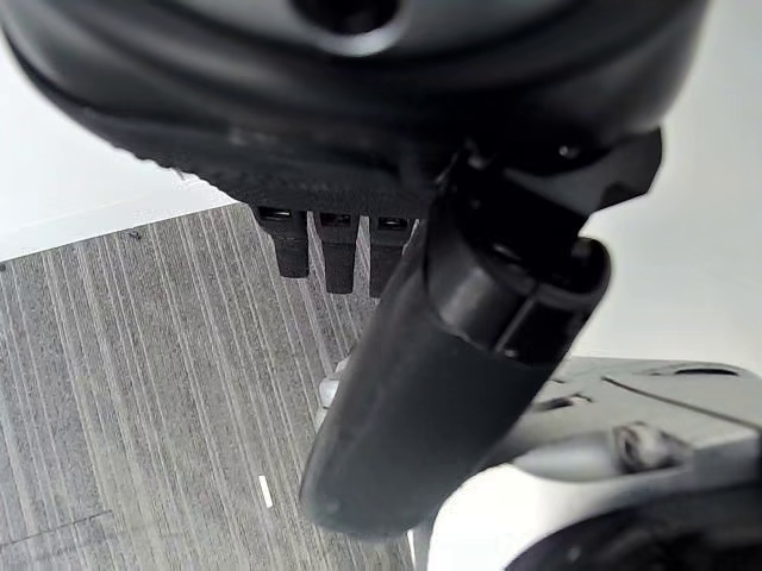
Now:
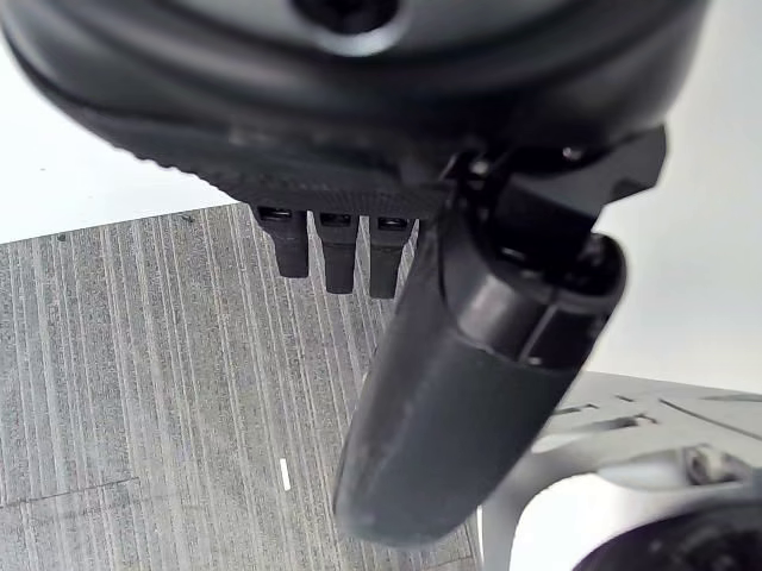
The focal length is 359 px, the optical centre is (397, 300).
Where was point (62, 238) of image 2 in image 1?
[2, 268]
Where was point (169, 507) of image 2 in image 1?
[148, 537]
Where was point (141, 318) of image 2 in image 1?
[95, 345]
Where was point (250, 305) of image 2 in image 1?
[211, 320]
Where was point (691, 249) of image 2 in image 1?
[641, 237]
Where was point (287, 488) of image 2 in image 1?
[269, 505]
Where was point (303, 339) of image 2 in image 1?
[271, 351]
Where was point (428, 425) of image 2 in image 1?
moved
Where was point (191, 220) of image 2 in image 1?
[139, 237]
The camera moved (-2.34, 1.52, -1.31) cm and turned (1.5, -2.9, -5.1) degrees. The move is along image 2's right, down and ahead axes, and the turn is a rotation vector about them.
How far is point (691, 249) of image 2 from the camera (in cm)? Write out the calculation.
Same point in image 1: (641, 237)
Lens distortion: small
With the camera's turn undone = (641, 237) rotated by (-1.5, 2.9, 5.1) degrees = (672, 268)
Disparity in x = 672 - 691 = -19 px
Pixels from centre = 672 - 397 = 275 px
Depth = (focal length × move right - pixels from centre × move ahead) / disparity = (359 × (-2.34) - 275 × (-1.31)) / (-19) = (-840.06 - (-360.25)) / (-19) = -479.81 / (-19) = 25.3 cm
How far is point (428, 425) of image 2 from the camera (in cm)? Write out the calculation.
Same point in image 1: it moved, so can't triangulate
Depth by eye ≈ 6.1 cm
